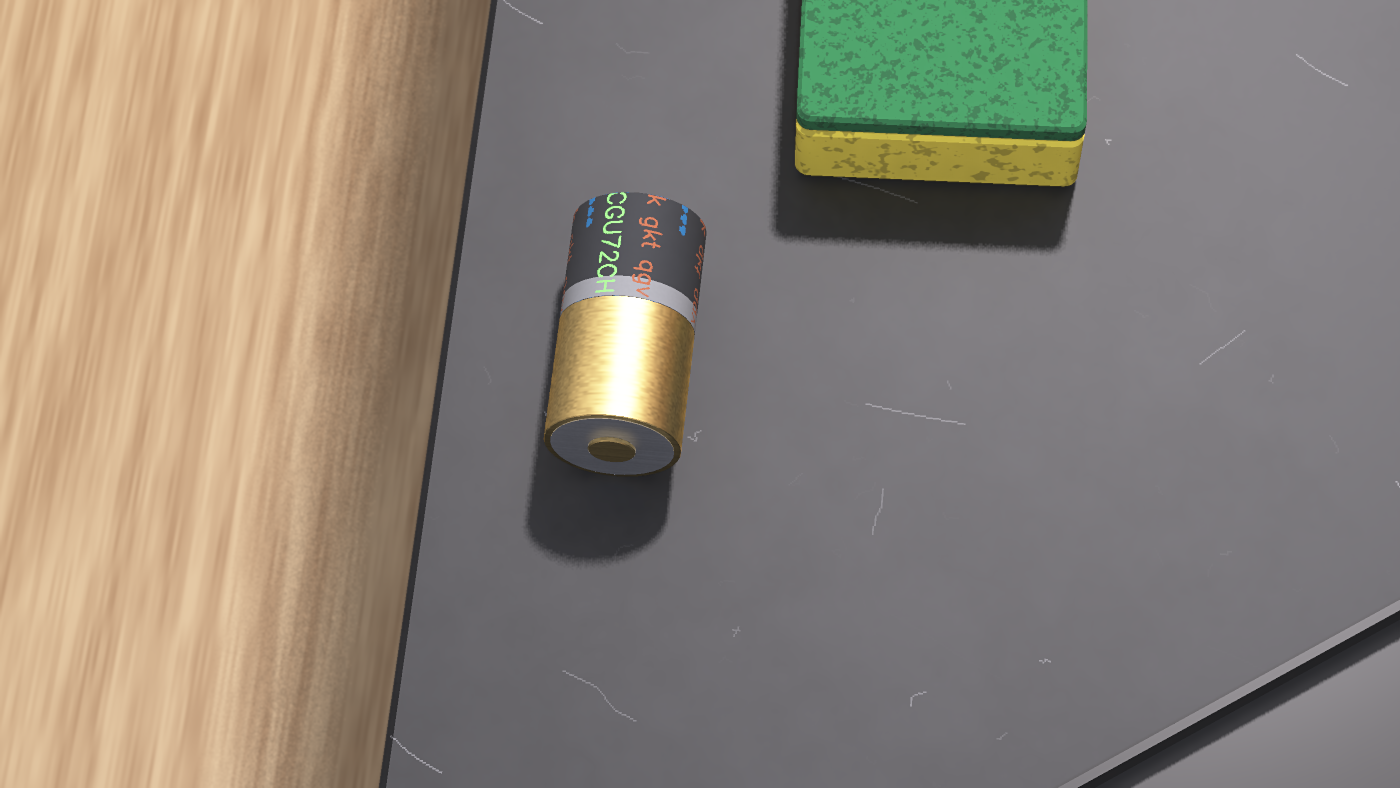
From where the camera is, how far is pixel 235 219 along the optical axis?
1629 mm

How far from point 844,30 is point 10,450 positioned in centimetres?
76.0

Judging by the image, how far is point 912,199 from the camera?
36.07 inches

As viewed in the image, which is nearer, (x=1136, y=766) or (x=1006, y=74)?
(x=1136, y=766)

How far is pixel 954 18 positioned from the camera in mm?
906

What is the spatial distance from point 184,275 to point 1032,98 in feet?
2.575

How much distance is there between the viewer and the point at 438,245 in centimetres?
162.2

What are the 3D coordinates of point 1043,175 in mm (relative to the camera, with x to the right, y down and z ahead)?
(86, -55, 911)

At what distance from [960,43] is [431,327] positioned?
2.383 feet

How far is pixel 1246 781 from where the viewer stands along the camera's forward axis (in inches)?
33.14

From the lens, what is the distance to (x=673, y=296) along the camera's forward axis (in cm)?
87.1

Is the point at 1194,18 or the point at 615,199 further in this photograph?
the point at 1194,18

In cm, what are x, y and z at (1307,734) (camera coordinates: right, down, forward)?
(14.1, 7.9, 84.7)

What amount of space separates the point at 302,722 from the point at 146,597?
9.0cm

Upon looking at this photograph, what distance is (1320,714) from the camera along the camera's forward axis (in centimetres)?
84.9

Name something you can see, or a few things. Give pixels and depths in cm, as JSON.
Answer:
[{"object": "battery", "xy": [626, 335], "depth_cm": 86.2}]

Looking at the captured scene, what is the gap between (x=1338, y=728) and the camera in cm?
84.8
